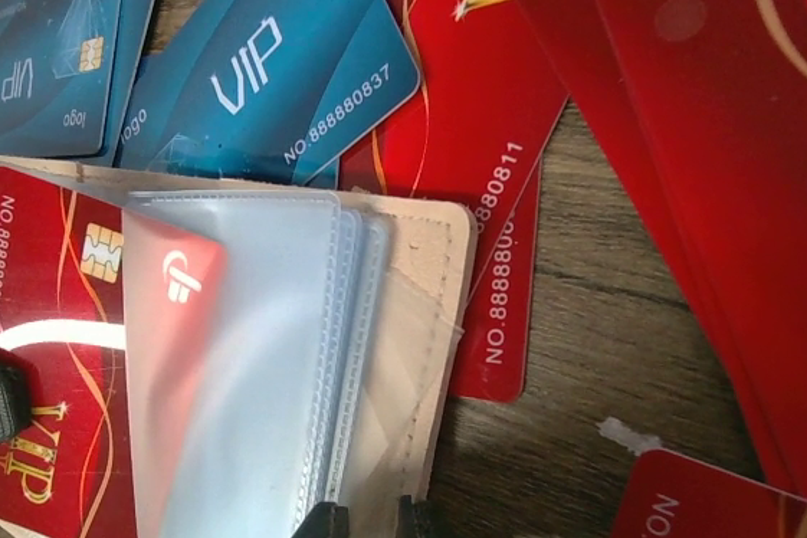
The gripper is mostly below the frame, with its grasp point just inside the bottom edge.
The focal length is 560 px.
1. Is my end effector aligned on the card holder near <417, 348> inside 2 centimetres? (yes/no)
No
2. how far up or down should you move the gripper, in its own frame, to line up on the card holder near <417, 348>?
Up by 3.0 centimetres
